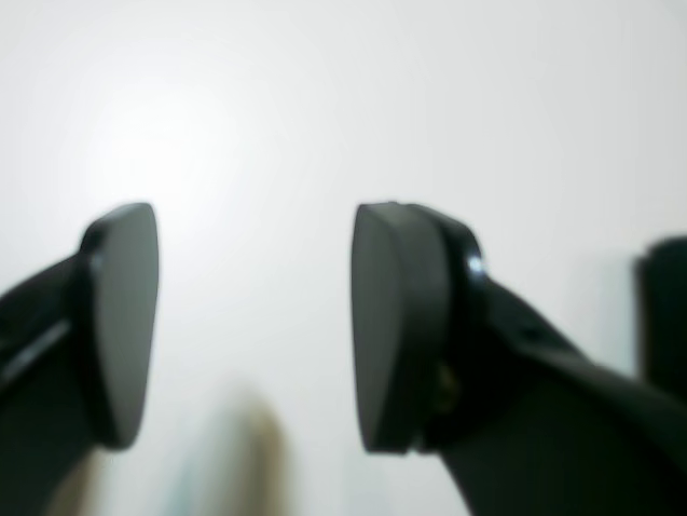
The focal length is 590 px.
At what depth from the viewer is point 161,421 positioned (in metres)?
0.141

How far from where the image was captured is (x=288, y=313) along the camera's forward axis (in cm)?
16.6

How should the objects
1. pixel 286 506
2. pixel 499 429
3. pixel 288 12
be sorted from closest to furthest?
1. pixel 499 429
2. pixel 286 506
3. pixel 288 12

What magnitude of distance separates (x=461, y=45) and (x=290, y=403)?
0.151 metres

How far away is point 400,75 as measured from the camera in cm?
21.4

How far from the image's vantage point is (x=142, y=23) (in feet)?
0.589

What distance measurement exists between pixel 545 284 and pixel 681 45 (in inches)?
6.06

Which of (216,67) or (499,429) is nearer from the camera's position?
(499,429)

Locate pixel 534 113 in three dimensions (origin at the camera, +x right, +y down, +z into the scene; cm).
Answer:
(7.0, -5.4, 23.4)

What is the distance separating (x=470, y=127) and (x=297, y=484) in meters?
0.137

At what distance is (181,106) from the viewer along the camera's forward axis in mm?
175

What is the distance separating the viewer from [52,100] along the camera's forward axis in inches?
6.25

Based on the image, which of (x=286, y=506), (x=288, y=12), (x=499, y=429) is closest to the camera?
(x=499, y=429)

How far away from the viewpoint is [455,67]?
0.741 ft

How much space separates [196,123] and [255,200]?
0.030m

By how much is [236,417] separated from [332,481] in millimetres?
31

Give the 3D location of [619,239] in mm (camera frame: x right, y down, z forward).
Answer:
(99, -7, 230)

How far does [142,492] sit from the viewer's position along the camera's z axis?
134 millimetres

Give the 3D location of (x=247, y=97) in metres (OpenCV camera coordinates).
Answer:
(-0.031, -0.051, 0.185)

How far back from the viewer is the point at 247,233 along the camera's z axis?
16.9cm

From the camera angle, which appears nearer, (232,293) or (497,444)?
(497,444)

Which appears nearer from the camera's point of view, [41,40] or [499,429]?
[499,429]

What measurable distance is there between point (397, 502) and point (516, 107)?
0.150 m
